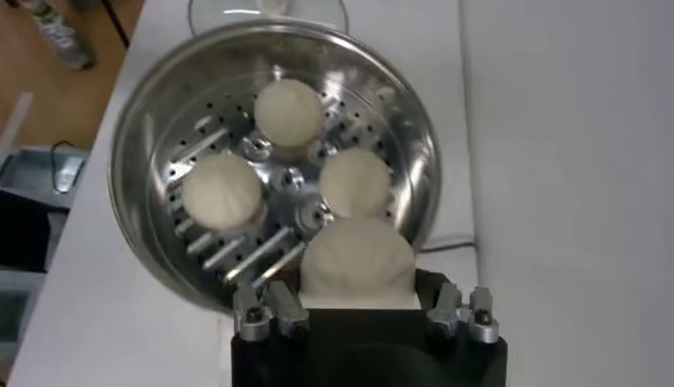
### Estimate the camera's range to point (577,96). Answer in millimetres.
about 396 millimetres

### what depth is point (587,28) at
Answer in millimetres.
about 395 millimetres

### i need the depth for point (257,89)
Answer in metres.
about 0.411 metres

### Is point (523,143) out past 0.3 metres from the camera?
yes

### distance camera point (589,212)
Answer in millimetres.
about 361 millimetres

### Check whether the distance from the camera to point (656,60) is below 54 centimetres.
yes

